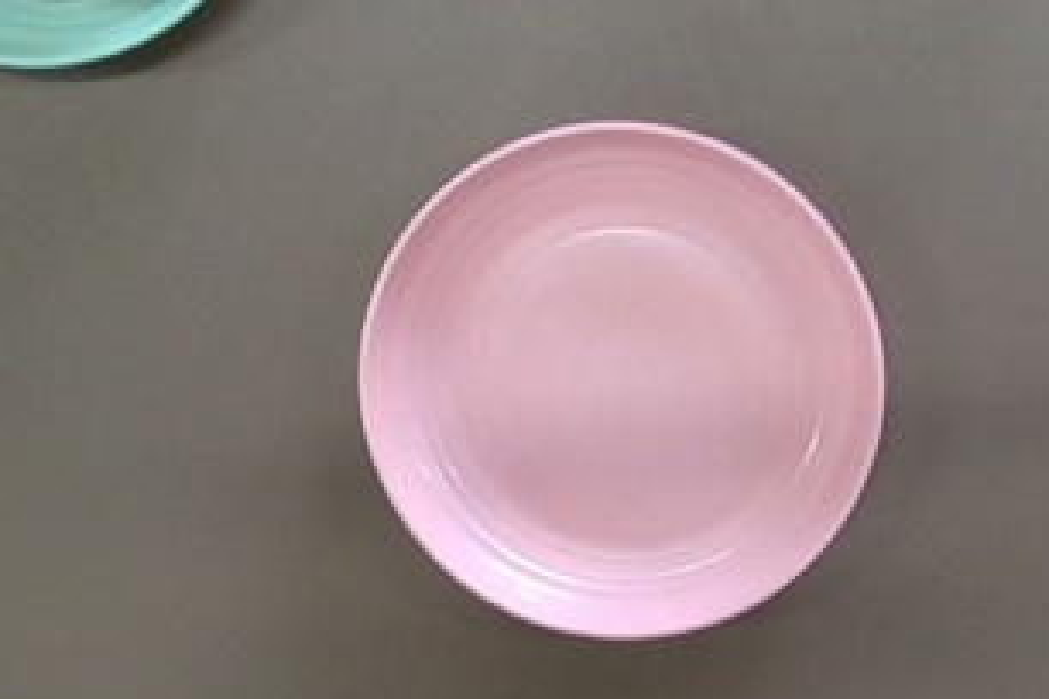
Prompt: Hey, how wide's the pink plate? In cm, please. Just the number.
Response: 19.8

